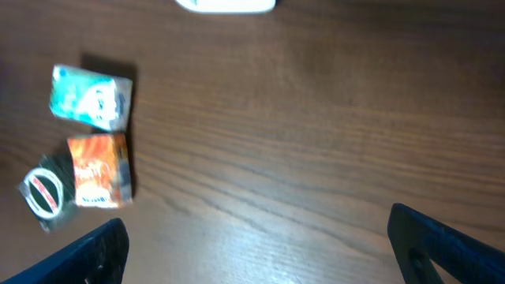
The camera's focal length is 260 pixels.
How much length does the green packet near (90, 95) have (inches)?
Best guess, 2.9 in.
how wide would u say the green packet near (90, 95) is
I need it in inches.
Around 2.0 in, I'd say.
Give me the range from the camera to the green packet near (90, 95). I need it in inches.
The camera is 9.4 in from the green packet near (90, 95).
